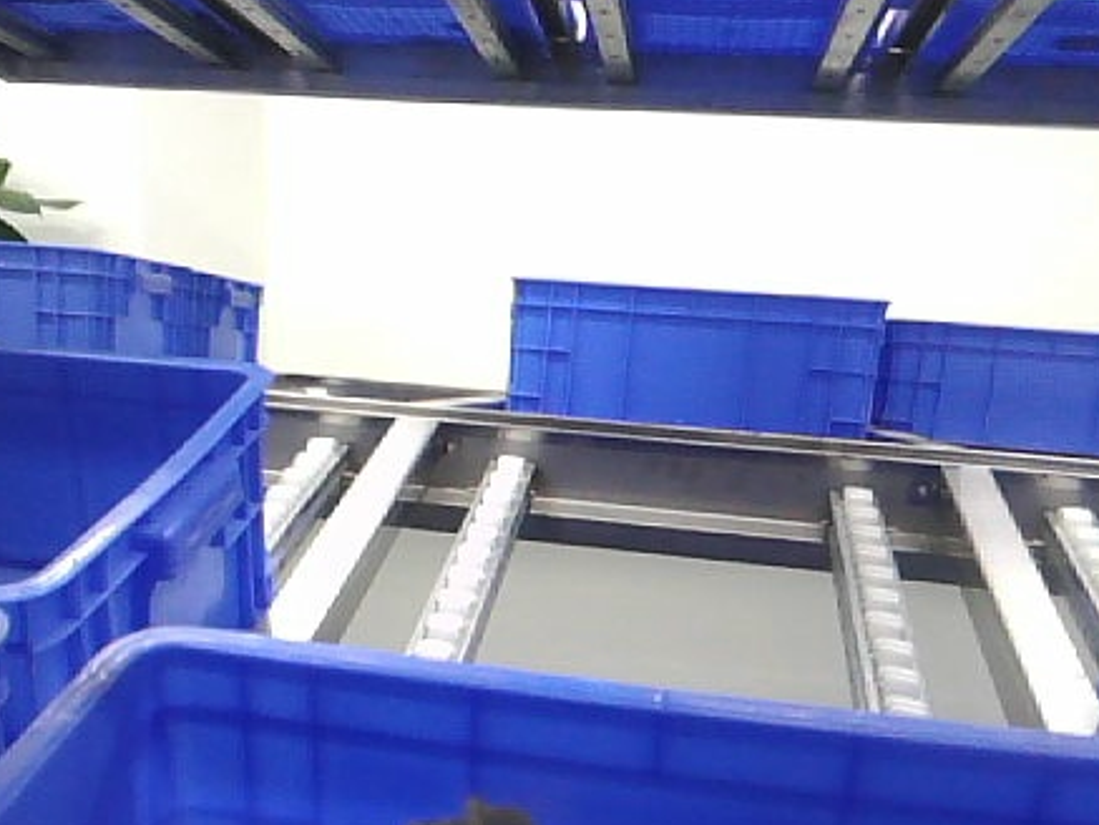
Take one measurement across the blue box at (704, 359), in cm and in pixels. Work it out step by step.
Actual size ~ 34.9 cm
Opposite edges: (514, 347), (875, 370)
Apparent size = sqrt((875 - 514)**2 + (370 - 347)**2) = 362 px
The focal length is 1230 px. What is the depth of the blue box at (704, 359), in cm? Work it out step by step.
Distance from the camera = focal length * actual size / apparent size = 1230 * 34.9 / 362 = 118.6 cm
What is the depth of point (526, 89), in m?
1.839
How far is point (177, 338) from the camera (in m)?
1.644
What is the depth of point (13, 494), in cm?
80.1
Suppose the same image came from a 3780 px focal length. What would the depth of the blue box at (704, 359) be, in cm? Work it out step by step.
Distance from the camera = focal length * actual size / apparent size = 3780 * 34.9 / 362 = 364.4 cm
